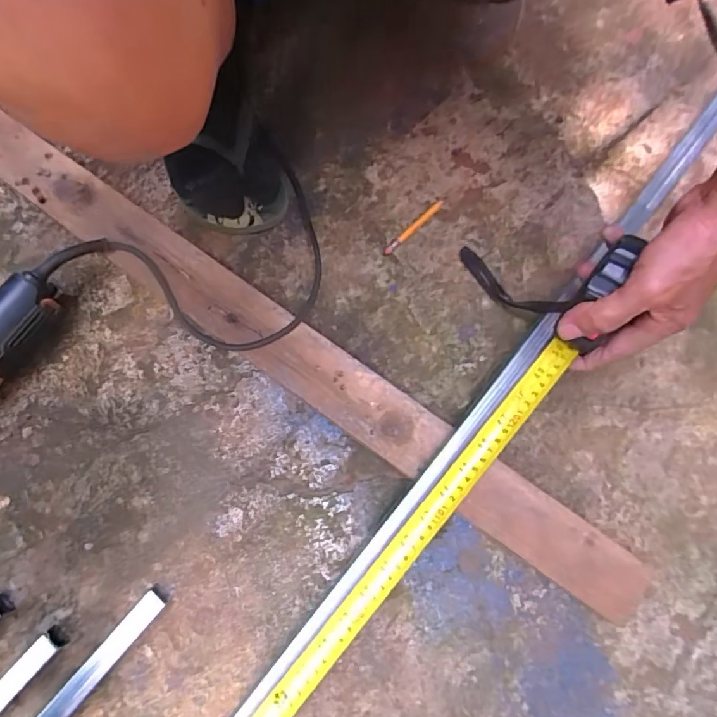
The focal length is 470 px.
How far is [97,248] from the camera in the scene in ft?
1.434

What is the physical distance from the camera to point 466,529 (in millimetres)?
444

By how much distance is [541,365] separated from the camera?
0.416m

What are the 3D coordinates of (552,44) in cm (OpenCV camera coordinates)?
(21.6, -35.8, 56.8)

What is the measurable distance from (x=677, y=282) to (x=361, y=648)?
1.224 feet

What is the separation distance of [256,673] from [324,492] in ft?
0.536

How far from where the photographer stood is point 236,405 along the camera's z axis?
0.450 metres

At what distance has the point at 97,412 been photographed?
1.432 ft

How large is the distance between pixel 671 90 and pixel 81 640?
821 millimetres

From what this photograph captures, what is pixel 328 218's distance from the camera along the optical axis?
1.641 feet

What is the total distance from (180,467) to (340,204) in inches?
12.41

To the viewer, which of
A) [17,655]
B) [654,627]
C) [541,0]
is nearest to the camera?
[17,655]

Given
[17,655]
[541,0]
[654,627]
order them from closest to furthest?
[17,655] < [654,627] < [541,0]

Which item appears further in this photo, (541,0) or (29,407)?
(541,0)

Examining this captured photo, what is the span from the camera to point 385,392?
44.9 cm

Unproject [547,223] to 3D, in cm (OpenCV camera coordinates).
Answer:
(19.1, -14.0, 51.5)

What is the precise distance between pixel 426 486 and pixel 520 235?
280 millimetres

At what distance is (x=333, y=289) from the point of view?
0.485 metres

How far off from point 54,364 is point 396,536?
36.7 centimetres

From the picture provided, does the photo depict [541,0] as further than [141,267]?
Yes

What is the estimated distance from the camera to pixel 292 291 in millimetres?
481

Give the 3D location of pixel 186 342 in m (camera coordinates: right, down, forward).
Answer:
(-0.177, -0.017, 0.460)

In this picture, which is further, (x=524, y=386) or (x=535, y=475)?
(x=535, y=475)
